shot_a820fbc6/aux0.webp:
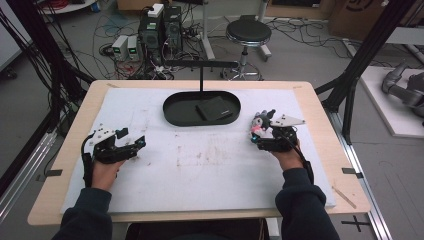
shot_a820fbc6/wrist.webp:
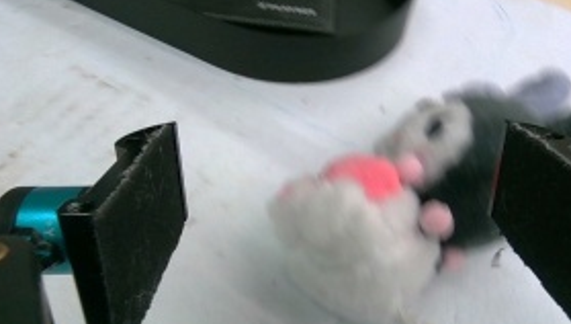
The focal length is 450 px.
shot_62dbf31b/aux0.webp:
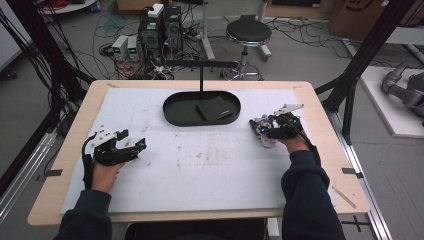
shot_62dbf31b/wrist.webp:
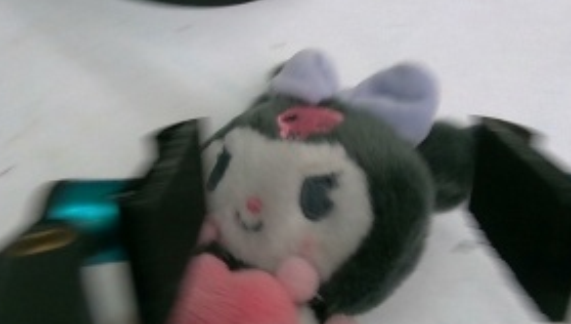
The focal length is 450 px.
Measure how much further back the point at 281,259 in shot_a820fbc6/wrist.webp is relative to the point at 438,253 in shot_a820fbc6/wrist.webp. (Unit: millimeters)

By about 27mm.

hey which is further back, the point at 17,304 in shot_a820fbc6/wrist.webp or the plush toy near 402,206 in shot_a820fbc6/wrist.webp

Probably the plush toy near 402,206 in shot_a820fbc6/wrist.webp.

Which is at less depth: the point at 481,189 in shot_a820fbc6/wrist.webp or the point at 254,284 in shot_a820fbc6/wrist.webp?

The nearer one is the point at 481,189 in shot_a820fbc6/wrist.webp.

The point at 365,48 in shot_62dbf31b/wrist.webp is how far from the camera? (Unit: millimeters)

Roughly 198mm.

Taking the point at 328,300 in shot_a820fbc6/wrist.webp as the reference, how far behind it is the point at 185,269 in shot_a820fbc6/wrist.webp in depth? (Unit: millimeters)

The point at 185,269 in shot_a820fbc6/wrist.webp sits 27mm further back.

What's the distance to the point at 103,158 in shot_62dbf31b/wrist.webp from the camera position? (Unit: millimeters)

Around 157mm.

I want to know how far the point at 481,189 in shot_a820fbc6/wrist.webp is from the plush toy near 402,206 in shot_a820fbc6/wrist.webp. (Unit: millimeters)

Best guess: 26mm.

